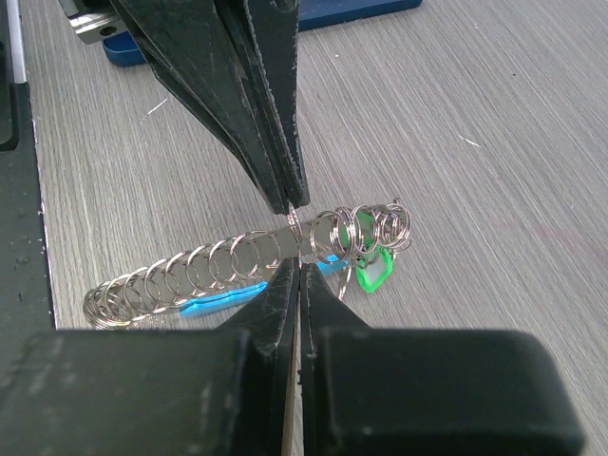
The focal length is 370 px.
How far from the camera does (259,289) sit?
25.6cm

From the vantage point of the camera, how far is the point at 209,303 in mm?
242

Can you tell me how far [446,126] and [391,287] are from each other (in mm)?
179

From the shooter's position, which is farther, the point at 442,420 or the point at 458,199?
the point at 458,199

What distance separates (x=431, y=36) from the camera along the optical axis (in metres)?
0.418

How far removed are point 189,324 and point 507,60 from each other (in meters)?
0.434

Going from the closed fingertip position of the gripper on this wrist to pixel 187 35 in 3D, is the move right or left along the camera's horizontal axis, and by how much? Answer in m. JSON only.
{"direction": "left", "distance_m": 0.027}

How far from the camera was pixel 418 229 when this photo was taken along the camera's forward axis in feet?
1.021

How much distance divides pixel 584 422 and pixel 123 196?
14.91 inches

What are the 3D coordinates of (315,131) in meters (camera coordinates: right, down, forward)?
(0.010, -0.088, 0.340)

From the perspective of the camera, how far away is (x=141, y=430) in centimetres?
2.9

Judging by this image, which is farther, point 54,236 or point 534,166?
point 534,166

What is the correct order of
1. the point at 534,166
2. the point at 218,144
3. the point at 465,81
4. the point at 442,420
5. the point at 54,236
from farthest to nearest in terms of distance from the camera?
the point at 465,81 → the point at 534,166 → the point at 218,144 → the point at 54,236 → the point at 442,420

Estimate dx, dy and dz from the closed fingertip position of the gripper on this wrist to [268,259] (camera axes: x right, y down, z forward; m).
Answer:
(-0.013, -0.004, 0.009)

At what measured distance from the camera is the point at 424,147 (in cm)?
34.9

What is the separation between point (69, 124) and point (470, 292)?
1.171 ft

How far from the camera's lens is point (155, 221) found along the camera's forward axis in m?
0.284

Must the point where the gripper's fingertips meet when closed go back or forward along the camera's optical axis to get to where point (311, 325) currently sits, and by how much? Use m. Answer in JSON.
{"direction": "back", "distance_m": 0.065}

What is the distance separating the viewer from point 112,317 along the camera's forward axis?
16.3 cm

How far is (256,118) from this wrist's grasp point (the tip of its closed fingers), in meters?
0.063

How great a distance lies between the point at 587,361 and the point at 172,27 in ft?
1.145

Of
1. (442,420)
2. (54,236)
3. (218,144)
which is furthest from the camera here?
(218,144)

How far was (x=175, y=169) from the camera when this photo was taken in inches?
11.99

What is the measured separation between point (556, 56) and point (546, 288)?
0.299 meters

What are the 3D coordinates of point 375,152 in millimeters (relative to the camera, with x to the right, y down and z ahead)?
(64, -68, 339)

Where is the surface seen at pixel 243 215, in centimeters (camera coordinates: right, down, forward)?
(-4.9, -1.0, 29.6)

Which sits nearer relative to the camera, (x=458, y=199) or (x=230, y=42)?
(x=230, y=42)
